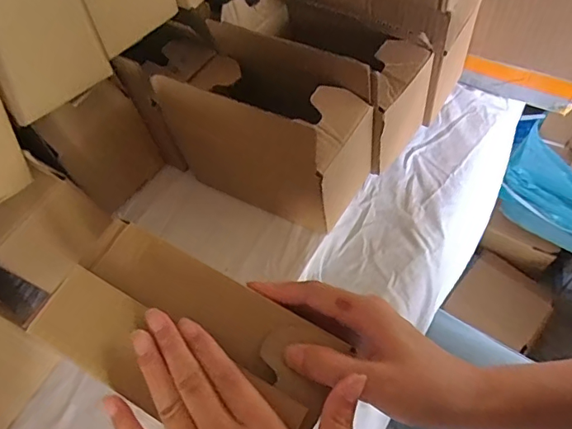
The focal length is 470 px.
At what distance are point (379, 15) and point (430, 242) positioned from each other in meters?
0.24

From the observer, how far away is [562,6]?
0.47m

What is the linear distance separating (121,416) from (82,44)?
0.30 metres

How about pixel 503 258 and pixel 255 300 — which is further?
pixel 503 258

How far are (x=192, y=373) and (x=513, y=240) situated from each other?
92.2 cm

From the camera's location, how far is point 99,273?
305 mm

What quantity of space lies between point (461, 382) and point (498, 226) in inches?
32.02

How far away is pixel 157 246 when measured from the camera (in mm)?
314

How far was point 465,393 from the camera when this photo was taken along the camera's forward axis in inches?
10.76

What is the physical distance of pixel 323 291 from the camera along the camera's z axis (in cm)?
29.7

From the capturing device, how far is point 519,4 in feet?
1.61

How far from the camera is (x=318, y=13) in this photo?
501 mm

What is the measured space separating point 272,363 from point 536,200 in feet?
2.44

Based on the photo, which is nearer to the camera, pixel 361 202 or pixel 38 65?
pixel 38 65

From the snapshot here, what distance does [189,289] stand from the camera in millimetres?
305

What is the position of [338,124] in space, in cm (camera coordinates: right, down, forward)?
(4.6, -7.9, 41.9)

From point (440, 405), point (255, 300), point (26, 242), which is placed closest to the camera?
point (440, 405)

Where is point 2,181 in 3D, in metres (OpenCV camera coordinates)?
(-0.224, -0.026, 0.374)

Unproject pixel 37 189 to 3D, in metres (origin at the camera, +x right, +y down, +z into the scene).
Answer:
(-0.217, -0.022, 0.414)

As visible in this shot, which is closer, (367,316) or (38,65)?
(367,316)

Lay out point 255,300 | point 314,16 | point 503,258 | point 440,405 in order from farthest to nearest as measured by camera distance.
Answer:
point 503,258 → point 314,16 → point 255,300 → point 440,405

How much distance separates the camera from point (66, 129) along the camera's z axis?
0.45 m

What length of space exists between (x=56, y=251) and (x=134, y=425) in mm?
251
